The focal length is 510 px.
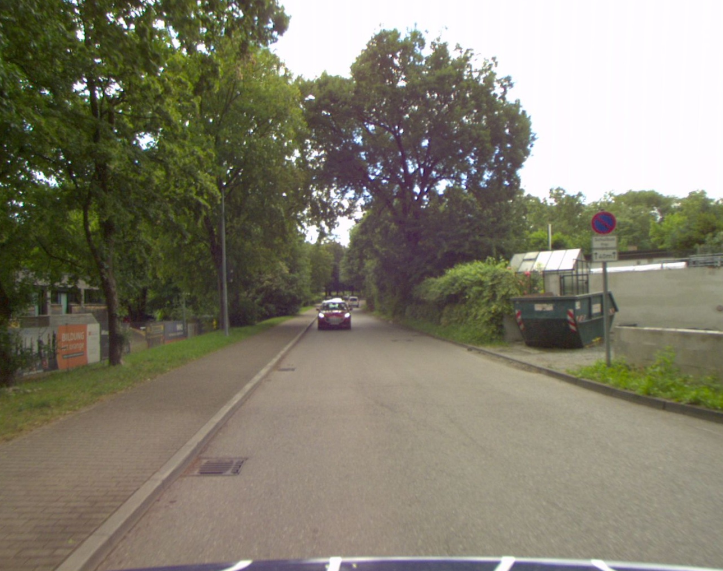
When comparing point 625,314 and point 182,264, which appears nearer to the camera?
point 625,314

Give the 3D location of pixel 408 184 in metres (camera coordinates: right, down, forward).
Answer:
(3.13, -6.82, 35.15)

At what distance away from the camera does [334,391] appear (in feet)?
30.7

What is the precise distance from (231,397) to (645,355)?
274 inches

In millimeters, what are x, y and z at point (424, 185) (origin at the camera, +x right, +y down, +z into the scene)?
(4281, -6828, 35482)

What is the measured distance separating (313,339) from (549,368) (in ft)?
40.9

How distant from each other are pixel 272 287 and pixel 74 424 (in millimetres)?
37183

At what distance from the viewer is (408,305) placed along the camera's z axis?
3465 cm

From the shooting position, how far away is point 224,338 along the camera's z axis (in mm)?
18225

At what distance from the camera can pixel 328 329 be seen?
93.0 ft

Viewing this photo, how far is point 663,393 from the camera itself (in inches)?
294

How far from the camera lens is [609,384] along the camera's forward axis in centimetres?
844

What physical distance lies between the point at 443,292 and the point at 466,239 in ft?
28.8

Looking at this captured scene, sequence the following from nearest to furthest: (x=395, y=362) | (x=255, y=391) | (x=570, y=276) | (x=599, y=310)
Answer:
1. (x=255, y=391)
2. (x=395, y=362)
3. (x=599, y=310)
4. (x=570, y=276)

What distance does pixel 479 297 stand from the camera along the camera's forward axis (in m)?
17.6

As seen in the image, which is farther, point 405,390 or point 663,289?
point 663,289

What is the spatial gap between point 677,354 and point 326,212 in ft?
80.1

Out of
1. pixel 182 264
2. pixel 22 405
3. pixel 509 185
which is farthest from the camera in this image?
pixel 509 185

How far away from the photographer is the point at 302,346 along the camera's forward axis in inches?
737

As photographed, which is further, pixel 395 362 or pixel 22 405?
pixel 395 362

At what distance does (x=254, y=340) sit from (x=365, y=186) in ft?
71.4

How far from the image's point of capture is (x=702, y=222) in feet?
87.1

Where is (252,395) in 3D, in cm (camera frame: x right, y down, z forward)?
(-189, 190, 866)
